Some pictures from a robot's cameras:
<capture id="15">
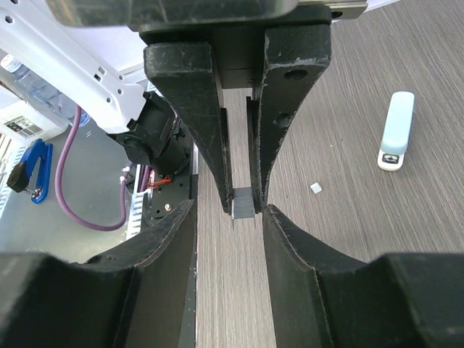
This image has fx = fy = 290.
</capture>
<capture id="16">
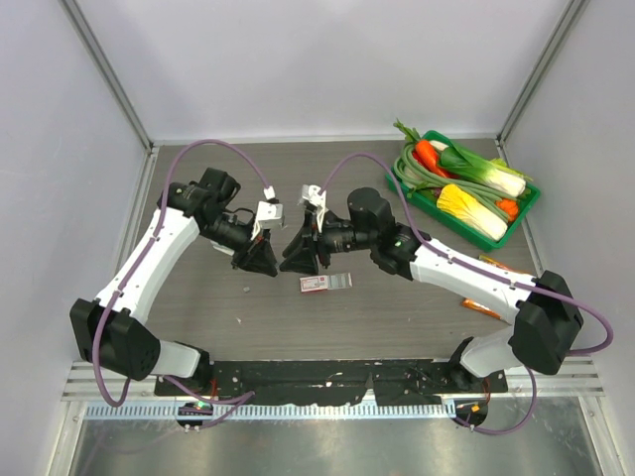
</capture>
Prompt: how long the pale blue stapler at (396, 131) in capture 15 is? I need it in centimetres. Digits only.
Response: 10.8

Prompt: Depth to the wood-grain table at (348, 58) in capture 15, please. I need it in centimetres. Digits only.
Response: 48.0

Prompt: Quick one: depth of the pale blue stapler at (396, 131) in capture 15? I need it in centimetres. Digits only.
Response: 33.7

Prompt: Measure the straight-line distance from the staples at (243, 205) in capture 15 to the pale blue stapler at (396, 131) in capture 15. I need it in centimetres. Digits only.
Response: 26.6

